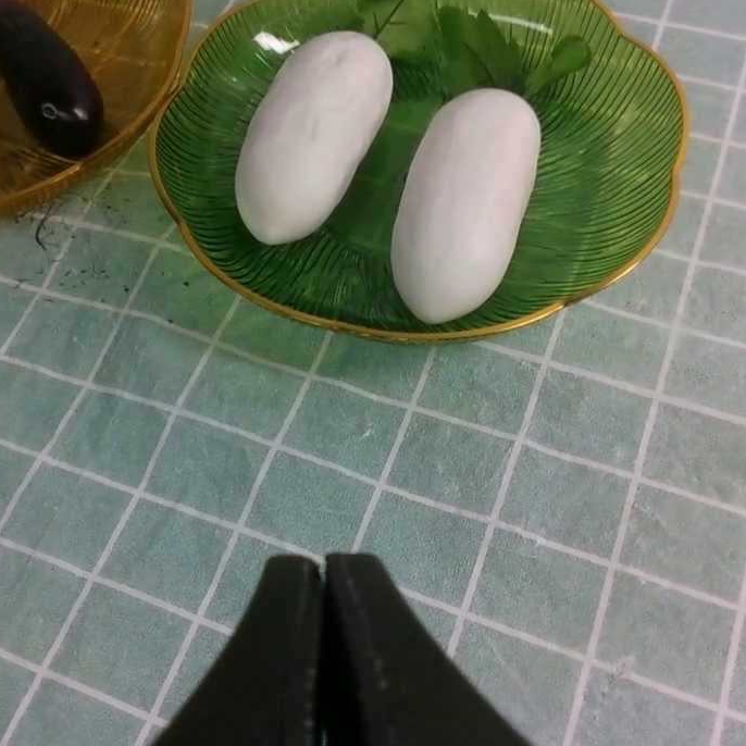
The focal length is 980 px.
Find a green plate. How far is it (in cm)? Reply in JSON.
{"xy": [613, 111], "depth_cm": 49.3}
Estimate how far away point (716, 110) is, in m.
0.51
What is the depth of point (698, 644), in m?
0.37
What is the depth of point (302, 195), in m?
0.45
